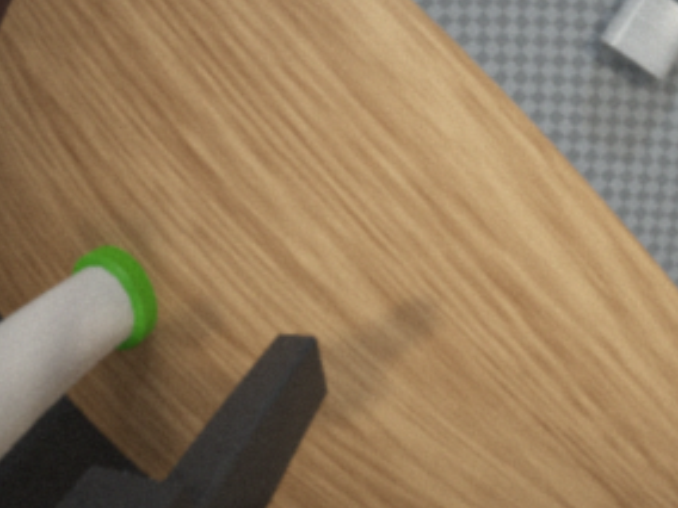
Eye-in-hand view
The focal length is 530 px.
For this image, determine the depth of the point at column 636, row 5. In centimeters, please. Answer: 23cm.
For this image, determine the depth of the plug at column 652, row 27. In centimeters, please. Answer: 23cm.
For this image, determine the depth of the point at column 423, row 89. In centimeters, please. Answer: 31cm.
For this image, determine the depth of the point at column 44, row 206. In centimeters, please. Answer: 46cm.
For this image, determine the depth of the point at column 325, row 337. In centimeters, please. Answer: 39cm.
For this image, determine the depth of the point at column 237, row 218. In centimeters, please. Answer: 38cm.
